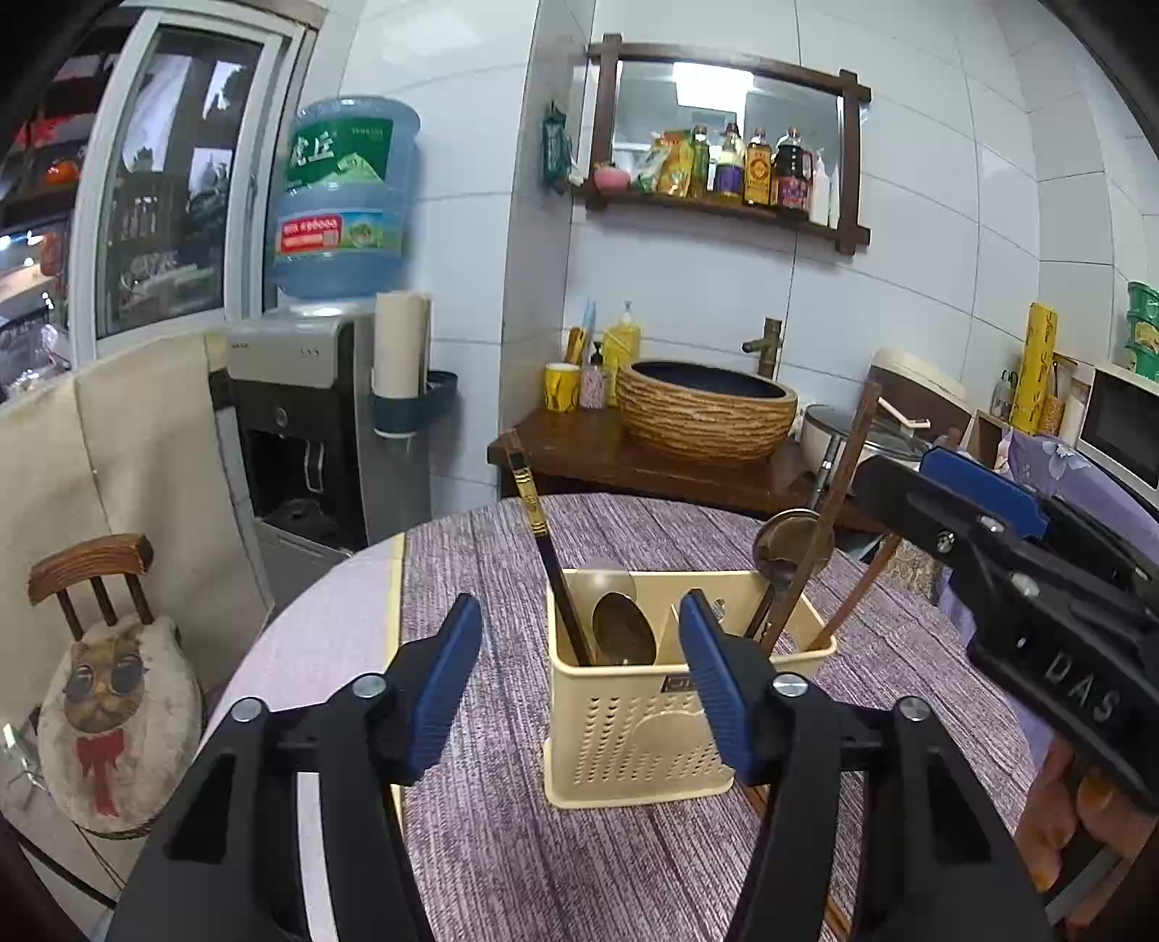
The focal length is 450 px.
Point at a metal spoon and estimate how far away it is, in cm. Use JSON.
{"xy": [621, 629], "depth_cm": 22.1}
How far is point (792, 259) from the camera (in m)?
0.937
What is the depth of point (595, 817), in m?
0.231
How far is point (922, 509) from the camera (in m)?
0.091
